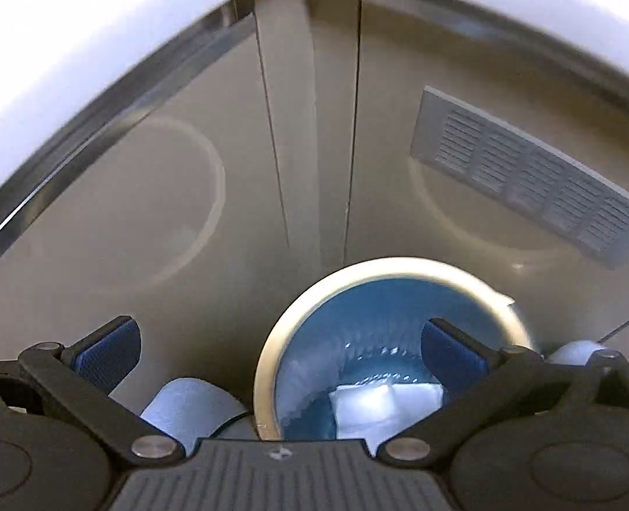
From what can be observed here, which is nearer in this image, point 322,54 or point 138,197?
point 138,197

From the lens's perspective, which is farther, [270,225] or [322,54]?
[270,225]

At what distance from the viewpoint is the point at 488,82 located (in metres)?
0.279

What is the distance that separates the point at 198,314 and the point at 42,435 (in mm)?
382

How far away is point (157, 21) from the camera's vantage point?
194 millimetres

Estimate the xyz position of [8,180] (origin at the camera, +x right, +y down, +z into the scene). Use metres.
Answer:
(-0.151, -0.034, 0.176)

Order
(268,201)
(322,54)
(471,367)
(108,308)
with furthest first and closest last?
(268,201) > (322,54) > (108,308) > (471,367)

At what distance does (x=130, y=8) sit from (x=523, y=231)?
1.192 ft

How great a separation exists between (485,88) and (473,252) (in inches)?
8.17

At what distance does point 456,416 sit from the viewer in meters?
0.073

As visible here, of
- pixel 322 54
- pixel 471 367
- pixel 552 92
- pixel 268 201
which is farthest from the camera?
pixel 268 201

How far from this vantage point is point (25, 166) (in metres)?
0.180

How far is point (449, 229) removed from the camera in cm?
44.7

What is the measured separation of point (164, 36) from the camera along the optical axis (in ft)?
0.671

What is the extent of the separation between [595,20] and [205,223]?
0.323 m

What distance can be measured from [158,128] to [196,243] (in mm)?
128

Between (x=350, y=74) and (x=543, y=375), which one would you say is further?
(x=350, y=74)

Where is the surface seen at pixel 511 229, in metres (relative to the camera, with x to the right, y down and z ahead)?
(0.188, -0.022, 0.385)

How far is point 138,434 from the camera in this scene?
6.5cm

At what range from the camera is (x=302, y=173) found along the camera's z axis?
0.469 metres

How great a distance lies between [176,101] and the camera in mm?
253

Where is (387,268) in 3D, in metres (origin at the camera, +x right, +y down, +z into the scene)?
(0.079, 0.015, 0.466)

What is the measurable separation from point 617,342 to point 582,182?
0.746 ft
